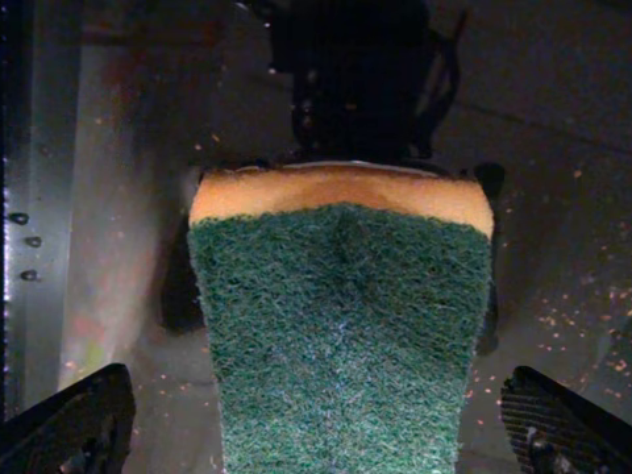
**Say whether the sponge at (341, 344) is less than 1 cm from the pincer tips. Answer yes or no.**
No.

